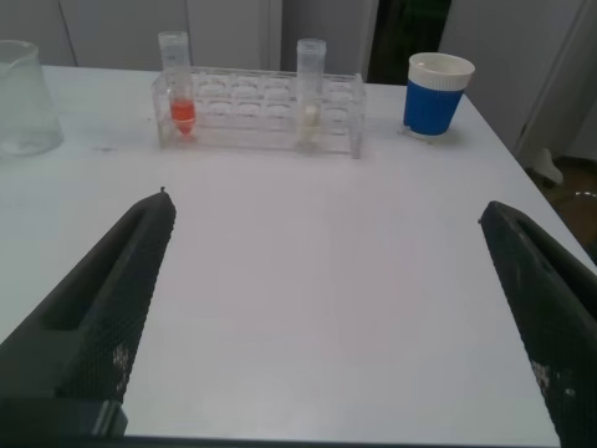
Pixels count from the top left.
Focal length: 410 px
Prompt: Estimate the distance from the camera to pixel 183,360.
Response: 26.9 centimeters

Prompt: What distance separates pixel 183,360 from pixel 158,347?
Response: 2.1 centimeters

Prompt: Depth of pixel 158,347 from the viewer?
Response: 27.6 centimeters

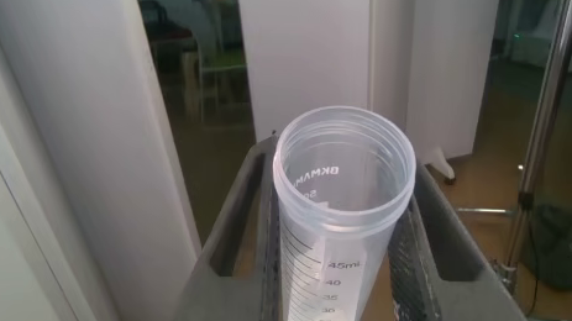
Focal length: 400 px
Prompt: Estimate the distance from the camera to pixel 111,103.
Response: 83.0 centimeters

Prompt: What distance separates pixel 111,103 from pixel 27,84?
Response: 18.6 centimeters

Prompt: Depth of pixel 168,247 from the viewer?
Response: 100.7 centimeters

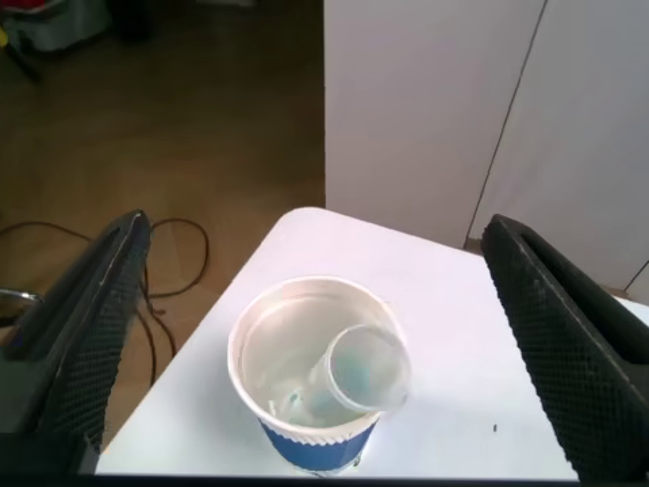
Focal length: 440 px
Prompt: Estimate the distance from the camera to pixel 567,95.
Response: 91.5 centimeters

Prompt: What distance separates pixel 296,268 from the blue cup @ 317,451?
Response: 16.1 centimeters

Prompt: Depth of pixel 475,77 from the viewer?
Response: 93.5 centimeters

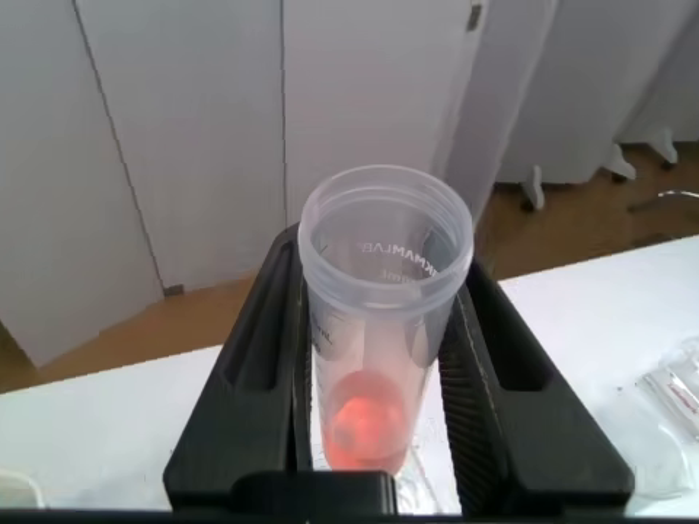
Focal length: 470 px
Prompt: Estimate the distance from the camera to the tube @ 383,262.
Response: 11.8 centimeters

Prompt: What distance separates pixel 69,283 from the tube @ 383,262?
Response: 129.7 centimeters

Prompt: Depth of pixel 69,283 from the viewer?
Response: 118.2 centimeters

